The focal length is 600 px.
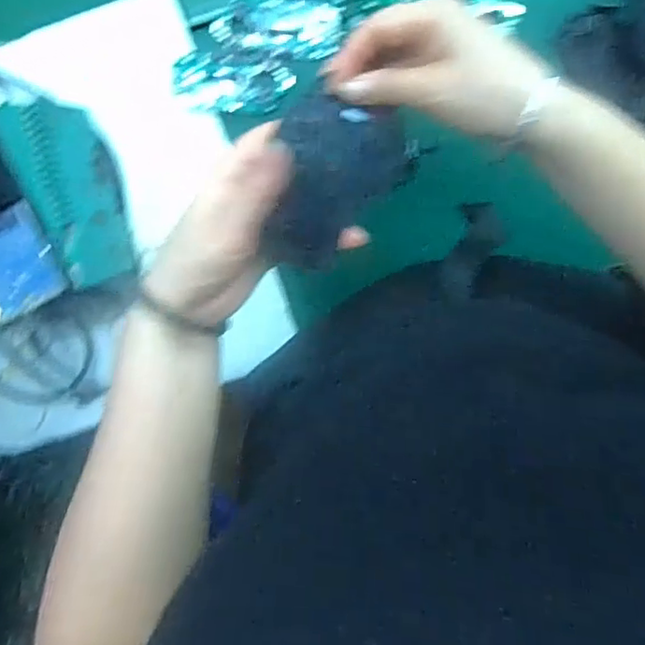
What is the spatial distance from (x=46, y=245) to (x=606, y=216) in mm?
361

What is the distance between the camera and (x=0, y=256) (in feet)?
1.447

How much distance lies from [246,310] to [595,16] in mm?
414

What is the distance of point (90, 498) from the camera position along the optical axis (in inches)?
13.86

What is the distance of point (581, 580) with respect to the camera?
26.8 centimetres

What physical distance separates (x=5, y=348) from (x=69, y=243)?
178 mm

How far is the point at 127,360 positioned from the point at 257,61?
0.898 ft

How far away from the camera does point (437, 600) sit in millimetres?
289

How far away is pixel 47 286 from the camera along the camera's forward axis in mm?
440

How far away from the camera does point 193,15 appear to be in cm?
47.3

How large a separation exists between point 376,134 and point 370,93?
164 mm

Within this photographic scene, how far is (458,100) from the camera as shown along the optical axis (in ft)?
0.972

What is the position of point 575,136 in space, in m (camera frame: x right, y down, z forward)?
(0.128, -0.095, 0.288)

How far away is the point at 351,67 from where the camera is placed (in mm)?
319

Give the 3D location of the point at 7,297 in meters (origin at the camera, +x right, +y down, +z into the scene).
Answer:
(-0.225, -0.022, 0.449)

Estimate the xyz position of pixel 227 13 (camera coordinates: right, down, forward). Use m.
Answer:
(-0.079, -0.256, 0.468)

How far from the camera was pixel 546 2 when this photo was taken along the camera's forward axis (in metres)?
0.445
